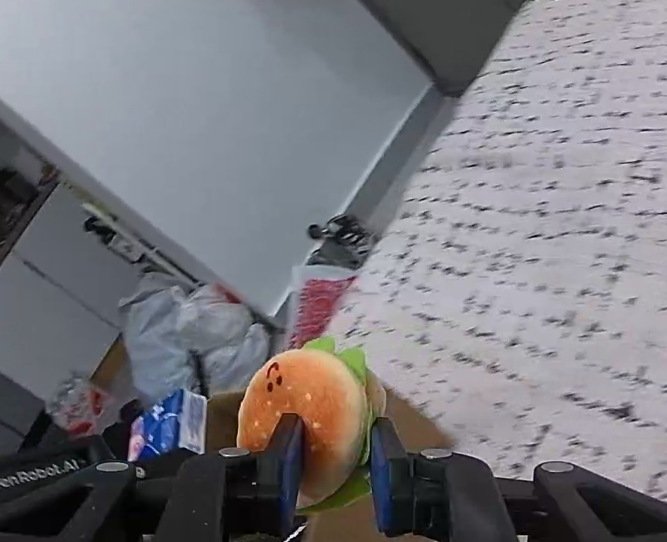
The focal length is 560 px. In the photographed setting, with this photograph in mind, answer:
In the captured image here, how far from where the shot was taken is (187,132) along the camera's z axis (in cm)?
132.8

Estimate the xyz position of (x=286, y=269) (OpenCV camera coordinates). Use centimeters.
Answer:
(-12.5, -0.3, 150.0)

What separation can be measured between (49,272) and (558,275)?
2.330 meters

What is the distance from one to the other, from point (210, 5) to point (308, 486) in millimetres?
1439

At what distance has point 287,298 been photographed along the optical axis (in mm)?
1487

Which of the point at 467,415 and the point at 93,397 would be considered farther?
the point at 93,397

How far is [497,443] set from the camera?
31.0 cm

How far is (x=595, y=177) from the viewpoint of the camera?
1.207 feet

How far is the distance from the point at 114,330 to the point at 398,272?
7.229ft

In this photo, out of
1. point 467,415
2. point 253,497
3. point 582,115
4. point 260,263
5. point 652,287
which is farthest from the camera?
point 260,263

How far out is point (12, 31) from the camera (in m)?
1.078

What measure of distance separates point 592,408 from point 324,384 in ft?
0.661

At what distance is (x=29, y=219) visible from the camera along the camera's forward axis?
7.133 ft

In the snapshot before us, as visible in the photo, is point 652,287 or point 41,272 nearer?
point 652,287

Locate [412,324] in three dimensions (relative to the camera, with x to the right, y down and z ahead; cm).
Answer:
(6.1, 4.1, 43.3)

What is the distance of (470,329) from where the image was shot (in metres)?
0.385

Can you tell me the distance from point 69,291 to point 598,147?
2.337 metres

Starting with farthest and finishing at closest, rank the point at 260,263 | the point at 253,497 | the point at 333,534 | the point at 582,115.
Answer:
the point at 260,263, the point at 582,115, the point at 333,534, the point at 253,497

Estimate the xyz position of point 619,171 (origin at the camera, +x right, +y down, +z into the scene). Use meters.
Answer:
(0.197, -0.071, 0.350)

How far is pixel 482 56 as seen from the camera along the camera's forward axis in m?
1.492

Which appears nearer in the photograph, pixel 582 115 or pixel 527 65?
pixel 582 115

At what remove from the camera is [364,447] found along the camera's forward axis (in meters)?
0.129

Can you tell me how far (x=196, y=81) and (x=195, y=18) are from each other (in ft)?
0.565
